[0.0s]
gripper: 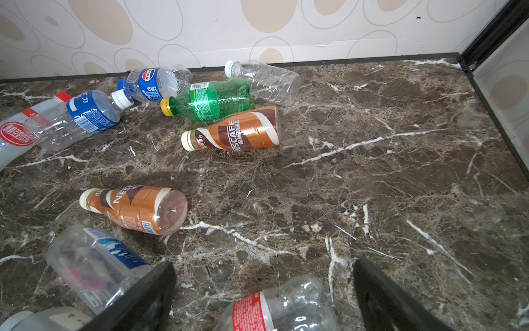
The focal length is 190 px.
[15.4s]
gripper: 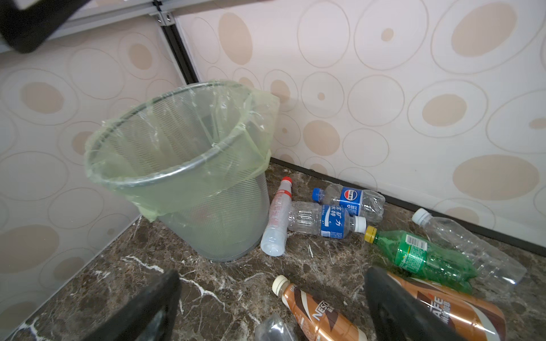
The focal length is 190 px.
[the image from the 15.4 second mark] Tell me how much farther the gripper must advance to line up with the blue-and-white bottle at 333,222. Estimated 24 cm.
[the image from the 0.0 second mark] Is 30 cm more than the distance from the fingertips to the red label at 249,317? yes
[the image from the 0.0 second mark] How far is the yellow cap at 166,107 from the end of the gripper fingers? About 32 cm straight-line.
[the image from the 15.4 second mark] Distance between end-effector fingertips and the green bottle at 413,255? About 35 cm from the green bottle at 413,255.
